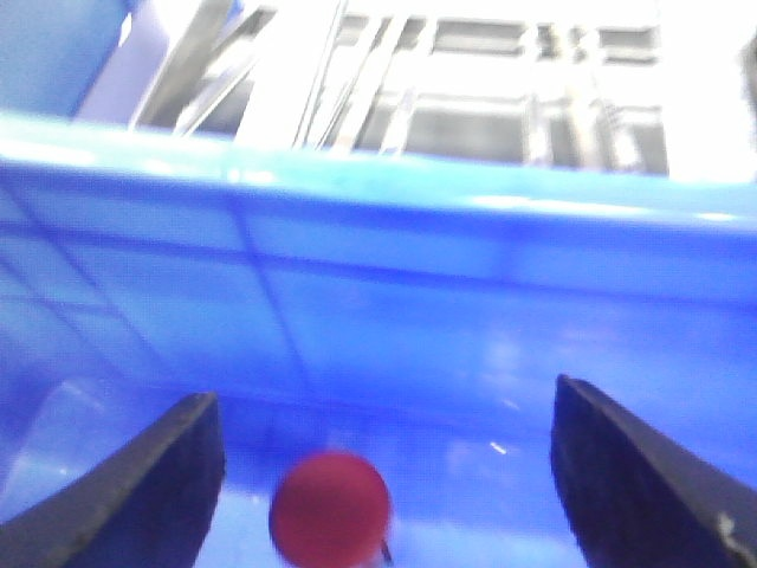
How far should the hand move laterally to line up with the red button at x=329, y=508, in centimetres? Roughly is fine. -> Left: 2 centimetres
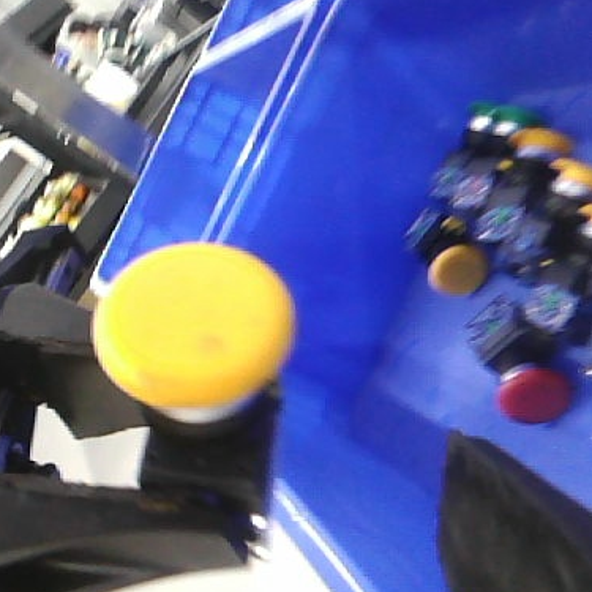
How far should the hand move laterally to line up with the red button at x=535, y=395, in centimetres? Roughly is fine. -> Right: 18 centimetres
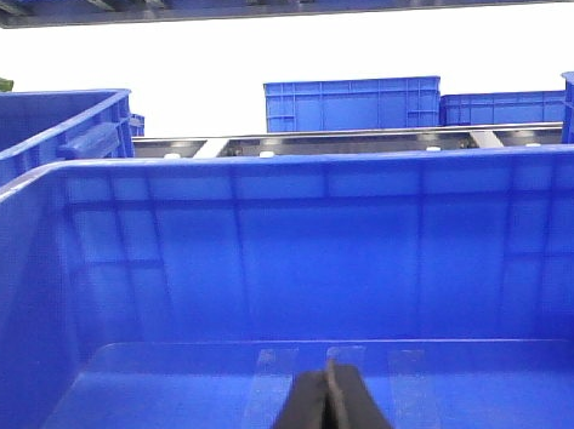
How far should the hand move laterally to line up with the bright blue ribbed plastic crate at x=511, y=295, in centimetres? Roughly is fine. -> Right: 15 centimetres
